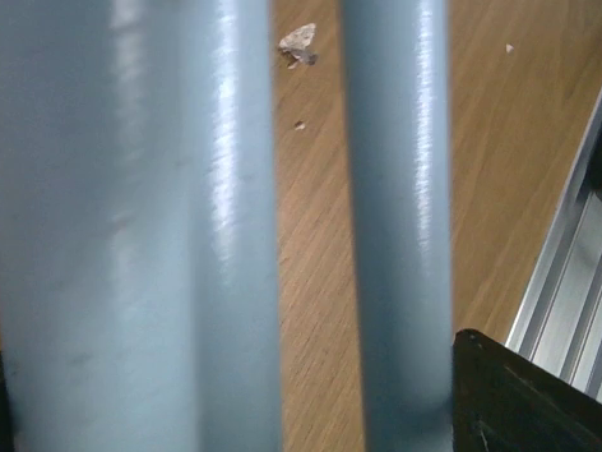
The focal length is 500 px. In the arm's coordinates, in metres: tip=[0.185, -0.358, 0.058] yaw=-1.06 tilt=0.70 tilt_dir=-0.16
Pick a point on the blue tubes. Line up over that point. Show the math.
Blue tubes: pixel (121, 192)
Where the gripper would land: (172, 323)
Error right in the image ~ -0.030 m
Error up in the image ~ 0.031 m
Image right, in the arm's axes = (cos(yaw), sin(yaw)) = (cos(-1.06), sin(-1.06)) = (0.489, -0.872)
Image up, in the arm's axes = (-sin(yaw), cos(yaw)) = (0.872, 0.489)
Move = error right * image right + error up * image up = -0.030 * (0.489, -0.872) + 0.031 * (0.872, 0.489) = (0.012, 0.041) m
New position = tip + move = (0.185, -0.358) + (0.012, 0.041) = (0.197, -0.317) m
Distance to move = sqrt(0.012**2 + 0.041**2) = 0.043 m
Already lined up (within 0.02 m)? 0.043 >= 0.02, so no
